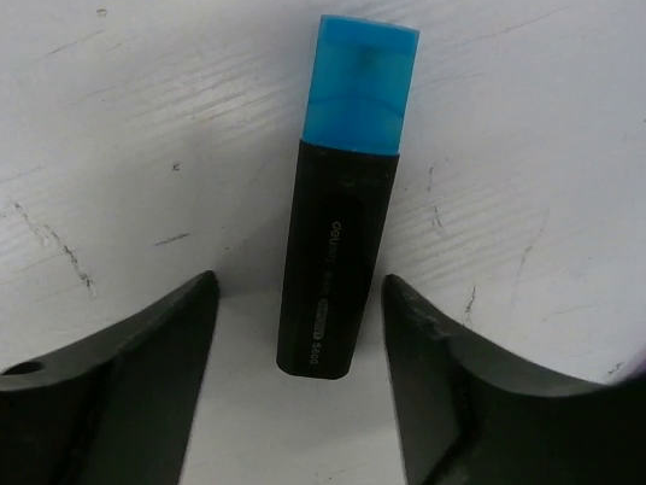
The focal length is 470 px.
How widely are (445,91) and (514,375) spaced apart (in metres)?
0.089

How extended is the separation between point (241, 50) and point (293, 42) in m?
0.015

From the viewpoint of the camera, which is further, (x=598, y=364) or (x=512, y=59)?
(x=598, y=364)

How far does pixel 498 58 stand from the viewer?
0.134m

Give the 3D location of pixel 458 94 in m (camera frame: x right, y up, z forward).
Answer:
(0.039, 0.043, 0.136)

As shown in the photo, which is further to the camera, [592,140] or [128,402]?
[592,140]

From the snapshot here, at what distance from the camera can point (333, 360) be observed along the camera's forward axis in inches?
5.89

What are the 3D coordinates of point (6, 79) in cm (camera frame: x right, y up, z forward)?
(-8.8, 4.6, 12.9)

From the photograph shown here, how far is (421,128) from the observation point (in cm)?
13.9

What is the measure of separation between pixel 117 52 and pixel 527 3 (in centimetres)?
11.5

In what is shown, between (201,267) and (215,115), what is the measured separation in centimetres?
4.7

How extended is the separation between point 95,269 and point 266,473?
0.097 m

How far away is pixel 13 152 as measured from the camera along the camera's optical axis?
0.446 feet

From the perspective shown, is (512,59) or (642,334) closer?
(512,59)

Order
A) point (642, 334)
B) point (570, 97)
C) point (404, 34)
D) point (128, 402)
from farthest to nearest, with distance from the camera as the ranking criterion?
point (642, 334) > point (570, 97) > point (404, 34) > point (128, 402)

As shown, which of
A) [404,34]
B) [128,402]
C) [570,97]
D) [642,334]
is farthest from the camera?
[642,334]

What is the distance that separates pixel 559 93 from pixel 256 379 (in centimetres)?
13.3

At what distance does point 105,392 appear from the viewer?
72mm

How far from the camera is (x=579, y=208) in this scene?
149mm

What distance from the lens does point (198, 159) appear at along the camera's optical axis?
0.139 meters

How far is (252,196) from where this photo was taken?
0.470ft

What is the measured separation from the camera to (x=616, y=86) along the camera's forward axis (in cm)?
13.8

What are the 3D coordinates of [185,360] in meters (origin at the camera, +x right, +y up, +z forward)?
(-0.033, -0.028, 0.114)
